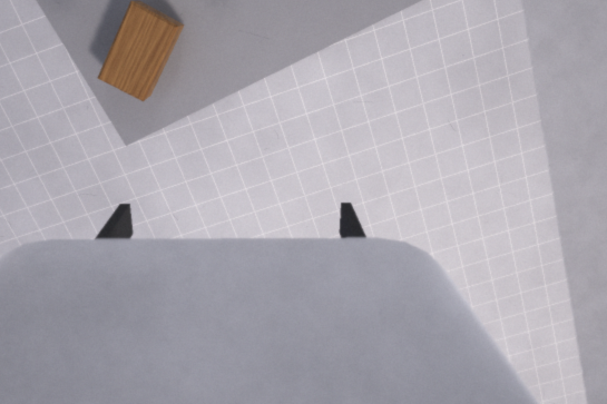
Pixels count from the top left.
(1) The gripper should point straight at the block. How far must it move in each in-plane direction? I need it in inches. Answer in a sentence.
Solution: 2.2 inches to the left and 2.0 inches up should do it.
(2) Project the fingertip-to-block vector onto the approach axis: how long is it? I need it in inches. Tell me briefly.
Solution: 3.8 inches in the pointing direction.
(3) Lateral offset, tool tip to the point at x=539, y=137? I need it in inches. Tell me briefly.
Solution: From here, 7.4 inches to the right.
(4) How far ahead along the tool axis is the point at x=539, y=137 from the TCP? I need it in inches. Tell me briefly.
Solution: 4.8 inches.
